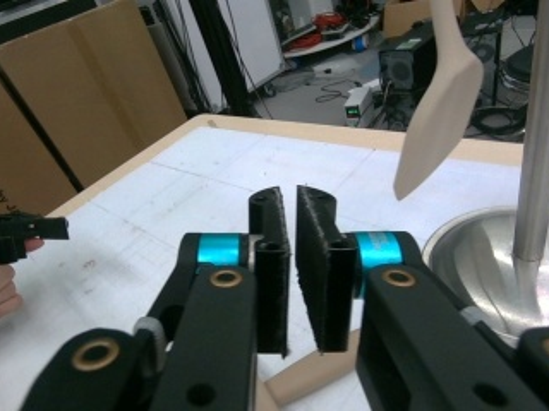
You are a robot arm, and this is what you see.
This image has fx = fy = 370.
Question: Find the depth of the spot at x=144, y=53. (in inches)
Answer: 77.4

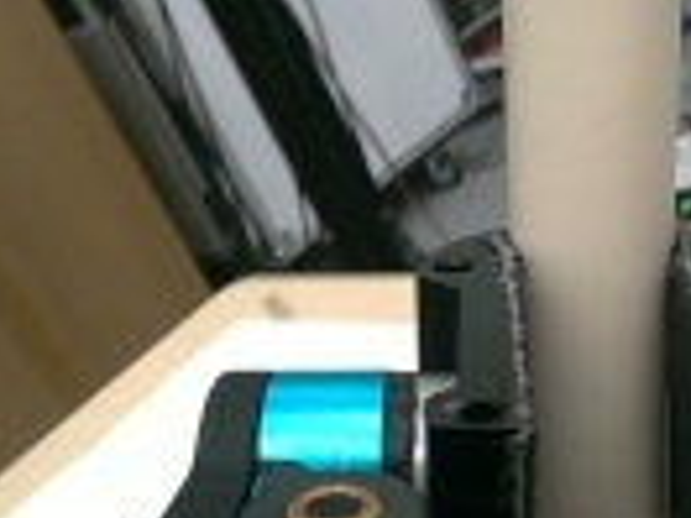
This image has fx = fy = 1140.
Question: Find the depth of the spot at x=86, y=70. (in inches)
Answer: 88.4

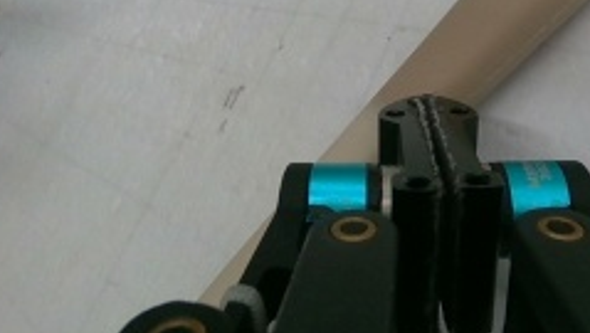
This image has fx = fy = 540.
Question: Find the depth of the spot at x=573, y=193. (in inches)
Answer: 2.7

